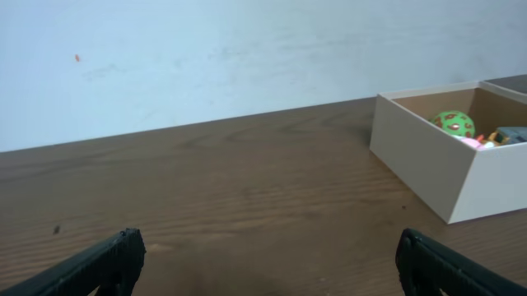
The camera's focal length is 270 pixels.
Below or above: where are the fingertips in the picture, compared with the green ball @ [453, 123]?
In the picture, the fingertips are below the green ball @ [453, 123].
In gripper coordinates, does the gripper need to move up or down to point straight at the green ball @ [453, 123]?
Go down.
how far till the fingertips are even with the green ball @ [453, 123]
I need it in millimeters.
About 310 mm along the axis.
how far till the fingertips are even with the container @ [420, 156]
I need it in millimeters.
About 228 mm along the axis.
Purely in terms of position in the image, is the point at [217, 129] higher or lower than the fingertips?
The point at [217, 129] is higher in the image.
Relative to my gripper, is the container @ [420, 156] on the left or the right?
The container @ [420, 156]? right.
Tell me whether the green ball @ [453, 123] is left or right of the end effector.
Looks like right.
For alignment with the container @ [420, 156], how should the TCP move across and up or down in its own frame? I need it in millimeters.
The gripper should go 197 mm to the right and 85 mm down.
